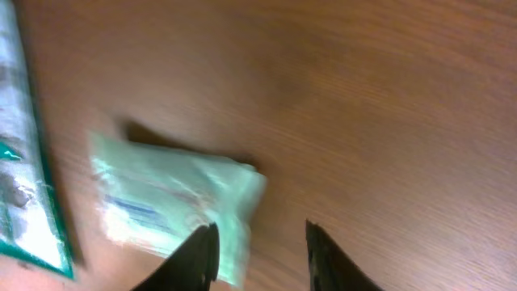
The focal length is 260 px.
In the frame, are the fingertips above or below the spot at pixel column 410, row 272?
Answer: above
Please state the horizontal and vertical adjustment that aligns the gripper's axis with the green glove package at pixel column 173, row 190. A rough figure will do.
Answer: left: 53 mm / down: 24 mm
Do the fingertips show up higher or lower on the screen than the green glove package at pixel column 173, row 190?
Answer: lower
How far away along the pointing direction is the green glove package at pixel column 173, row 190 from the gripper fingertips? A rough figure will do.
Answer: about 66 mm
